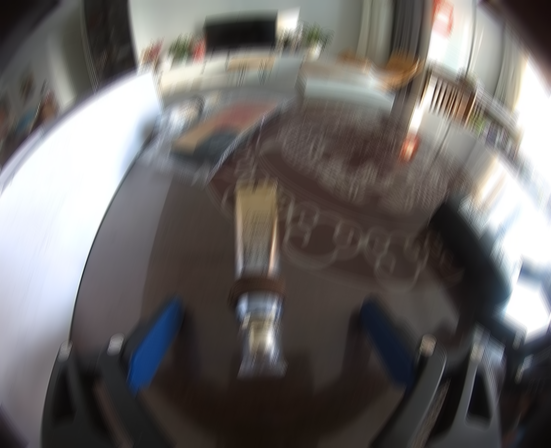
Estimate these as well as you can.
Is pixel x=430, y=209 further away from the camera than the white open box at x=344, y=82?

No.

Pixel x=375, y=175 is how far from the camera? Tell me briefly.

The camera is 186 millimeters from pixel x=375, y=175.

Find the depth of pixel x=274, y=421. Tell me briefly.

Pixel x=274, y=421 sits about 79 millimeters away.

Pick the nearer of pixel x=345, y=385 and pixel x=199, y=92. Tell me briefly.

That's pixel x=345, y=385.

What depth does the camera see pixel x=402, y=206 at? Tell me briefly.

About 163 millimeters.

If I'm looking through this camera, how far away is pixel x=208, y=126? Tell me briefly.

220 millimeters or so.

